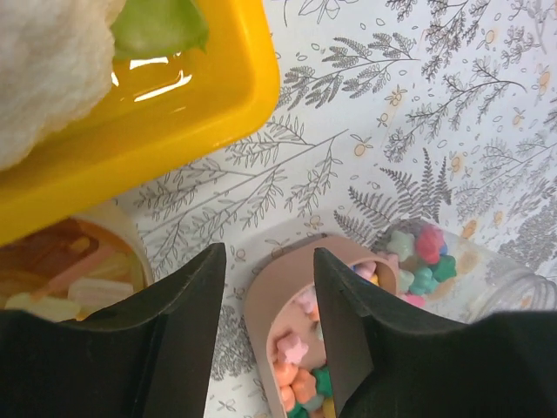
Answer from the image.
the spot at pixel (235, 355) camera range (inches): 9.6
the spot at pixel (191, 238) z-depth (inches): 7.7
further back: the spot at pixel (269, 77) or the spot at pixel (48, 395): spot at pixel (269, 77)
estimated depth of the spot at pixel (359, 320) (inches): 2.9
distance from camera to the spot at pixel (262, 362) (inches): 8.5
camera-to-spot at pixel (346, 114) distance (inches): 8.5
